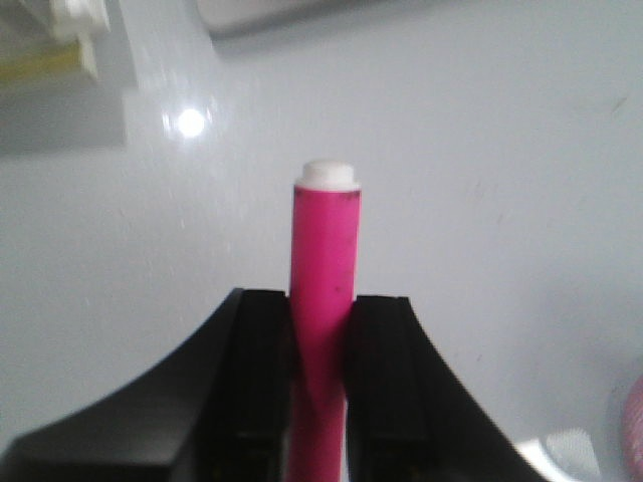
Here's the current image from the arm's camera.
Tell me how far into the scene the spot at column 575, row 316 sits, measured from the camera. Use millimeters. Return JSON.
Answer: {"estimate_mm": 258}
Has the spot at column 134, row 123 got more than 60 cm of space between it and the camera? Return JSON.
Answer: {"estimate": false}
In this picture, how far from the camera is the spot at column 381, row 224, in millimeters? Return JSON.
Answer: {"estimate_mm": 267}
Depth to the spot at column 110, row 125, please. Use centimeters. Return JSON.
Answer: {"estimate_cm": 27.4}
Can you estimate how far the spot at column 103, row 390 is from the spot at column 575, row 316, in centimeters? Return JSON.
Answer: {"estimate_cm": 24.2}
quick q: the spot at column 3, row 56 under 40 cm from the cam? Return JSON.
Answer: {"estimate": true}
